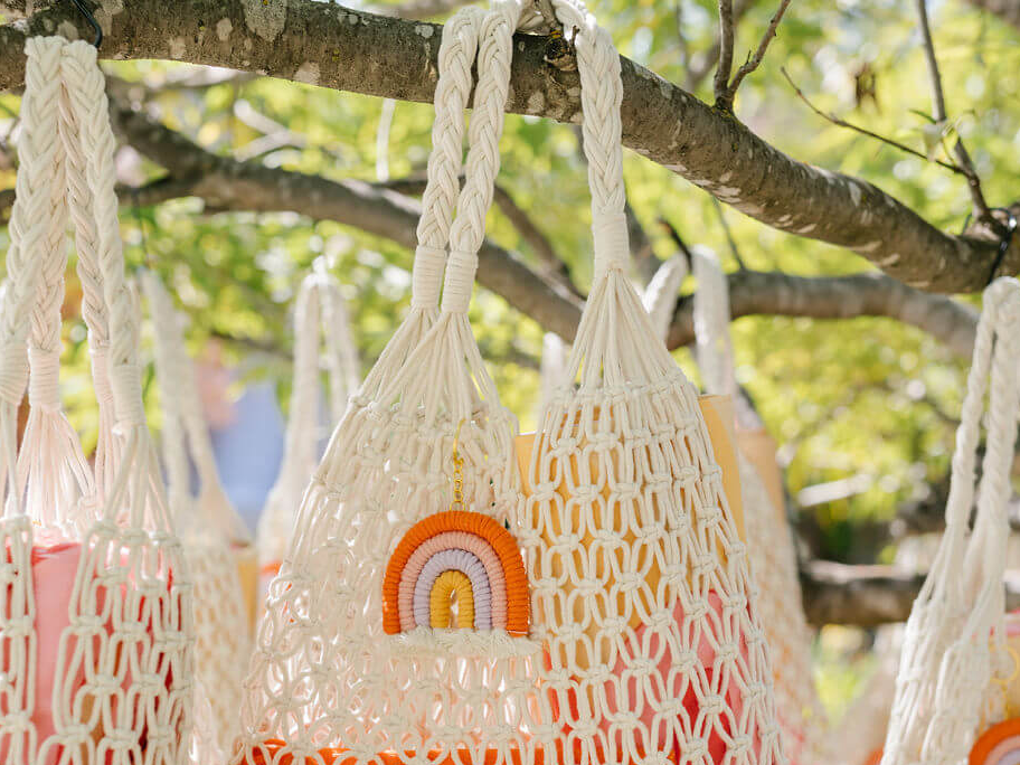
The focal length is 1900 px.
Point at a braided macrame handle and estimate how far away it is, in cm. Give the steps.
Position in the image: (29, 328)
Endpoints: (21, 504), (48, 38)
Apparent size = √((48 − 21)² + (504 − 38)²) = 467 px
True size ≈ 20.3 cm
Depth = focal length × true size ÷ apparent size = 1900 × 20.3 ÷ 467 = 82.6 cm
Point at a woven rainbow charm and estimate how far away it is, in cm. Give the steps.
Position in the image: (455, 576)
Endpoints: (383, 578), (526, 576)
Apparent size = √((526 − 383)² + (578 − 576)²) = 143 px
True size ≈ 6.5 cm
Depth = focal length × true size ÷ apparent size = 1900 × 6.5 ÷ 143 = 86.4 cm
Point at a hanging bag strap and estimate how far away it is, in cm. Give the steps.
Position in the image: (109, 299)
Endpoints: (74, 40), (137, 526)
Apparent size = √((137 − 74)² + (526 − 40)²) = 490 px
True size ≈ 20.9 cm
Depth = focal length × true size ÷ apparent size = 1900 × 20.9 ÷ 490 = 81.0 cm
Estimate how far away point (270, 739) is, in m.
0.90
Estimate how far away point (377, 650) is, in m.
0.89
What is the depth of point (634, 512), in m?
0.87
